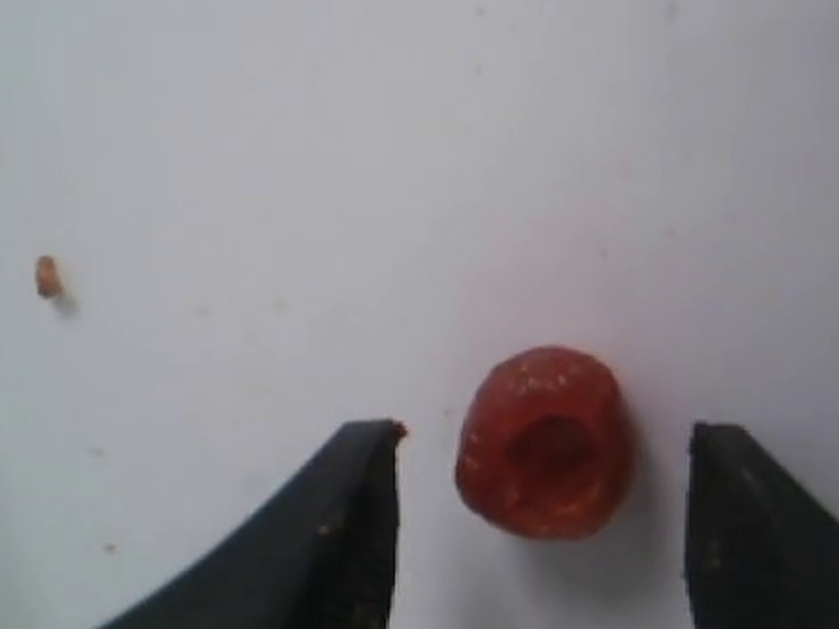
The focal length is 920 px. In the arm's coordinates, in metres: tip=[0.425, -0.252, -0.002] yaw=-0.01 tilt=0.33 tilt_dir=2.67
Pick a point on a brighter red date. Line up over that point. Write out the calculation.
Brighter red date: at (545, 442)
Going straight down, the gripper lands at: (554, 487)
Gap right in the image ≈ -0.002 m
Gap up in the image ≈ 0.005 m
Image right, in the arm's axes = (cos(yaw), sin(yaw)) = (cos(-0.01), sin(-0.01)) = (1.000, -0.010)
Image up, in the arm's axes = (-sin(yaw), cos(yaw)) = (0.010, 1.000)
Move = gap right × image right + gap up × image up = -0.002 × (1.000, -0.010) + 0.005 × (0.010, 1.000) = (-0.002, 0.005) m
Goal = tip + move = (0.425, -0.252) + (-0.002, 0.005) = (0.423, -0.247) m
Length of the move = √((-0.002)² + 0.005²) = 0.005 m
Lined up already (within 0.02 m)? 0.005 < 0.02, so yes
